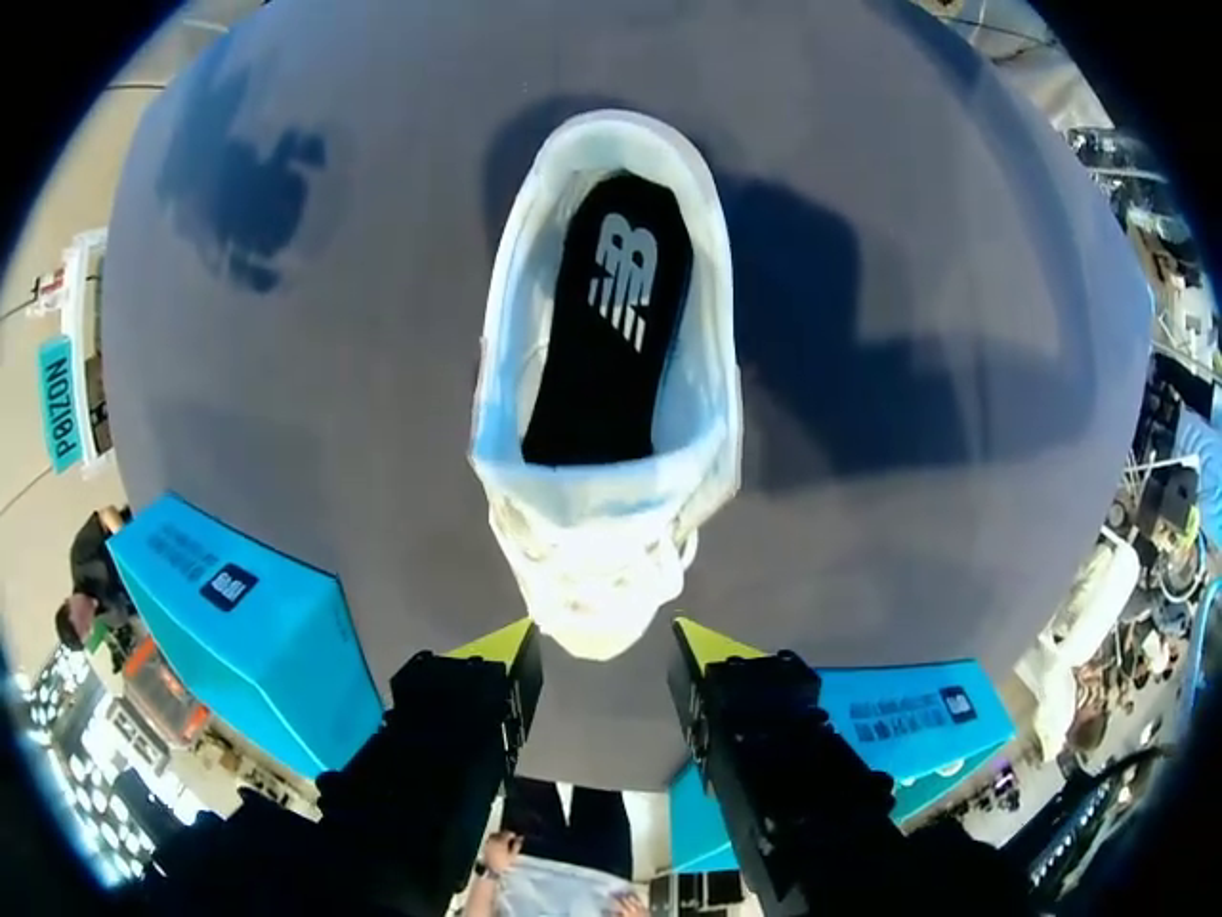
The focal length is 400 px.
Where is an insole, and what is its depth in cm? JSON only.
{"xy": [625, 266], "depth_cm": 16.0}
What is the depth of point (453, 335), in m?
0.220
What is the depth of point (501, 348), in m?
0.140
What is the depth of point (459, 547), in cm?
28.2
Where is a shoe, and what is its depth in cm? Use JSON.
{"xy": [608, 396], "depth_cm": 18.6}
